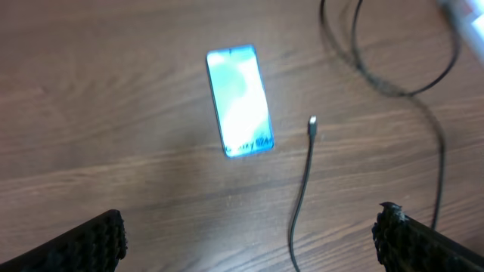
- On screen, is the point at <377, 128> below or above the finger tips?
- Above.
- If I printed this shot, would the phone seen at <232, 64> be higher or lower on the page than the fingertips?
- Higher.
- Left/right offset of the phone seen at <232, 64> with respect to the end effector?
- 1.5 centimeters left.
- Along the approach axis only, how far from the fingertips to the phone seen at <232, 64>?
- ~30.3 centimeters.
